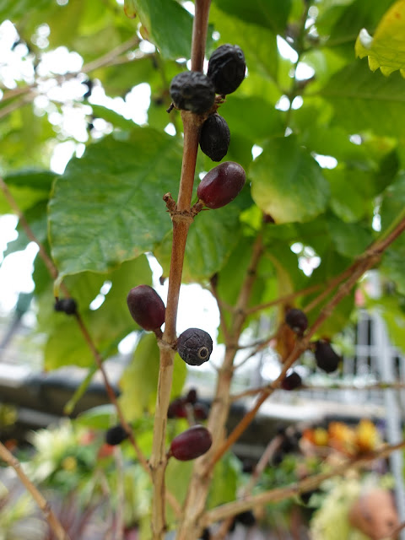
[request] Estimate the camera's range to the red coffee cherry near x=221, y=185.
[reply] 15.5 centimeters
[request] in the picture how much farther away the point at x=273, y=192 is than the point at x=99, y=228
[reply] 3.5 centimeters
[request] If I'm looking through this camera, how far away is the large green leaf near x=113, y=202?
[reply] 21.8 centimeters
[request] How far do you reckon the large green leaf near x=113, y=202 is from the red coffee cherry near x=221, y=185?
[reply] 7.4 centimeters
